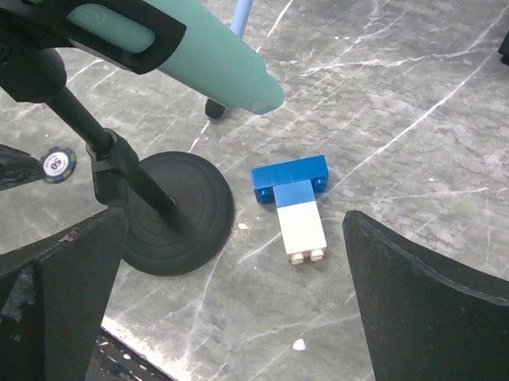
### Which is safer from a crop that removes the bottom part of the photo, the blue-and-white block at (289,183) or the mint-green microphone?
the mint-green microphone

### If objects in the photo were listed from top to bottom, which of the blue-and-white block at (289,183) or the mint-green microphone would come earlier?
the mint-green microphone

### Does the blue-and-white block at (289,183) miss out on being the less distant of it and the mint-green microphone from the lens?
yes

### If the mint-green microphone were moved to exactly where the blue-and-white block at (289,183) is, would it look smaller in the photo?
yes

